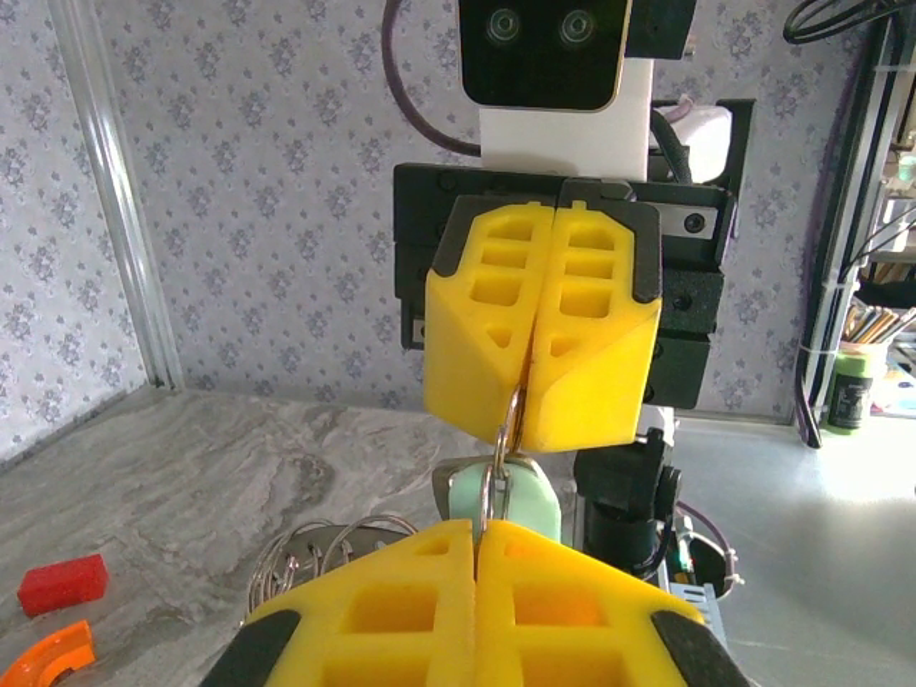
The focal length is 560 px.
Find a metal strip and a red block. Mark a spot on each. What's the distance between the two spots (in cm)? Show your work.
Metal strip: at (78, 29), depth ≈ 77.5 cm
Red block: at (78, 580), depth ≈ 50.6 cm
Difference across the image ≈ 68.1 cm
Depth difference = 77.5 - 50.6 = 26.9 cm
Straight-line distance = √(difference across the image² + depth difference²) = √(68.1² + 26.9²) = 73.2 cm
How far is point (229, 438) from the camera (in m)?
0.770
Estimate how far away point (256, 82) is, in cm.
77.9
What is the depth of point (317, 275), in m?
0.873
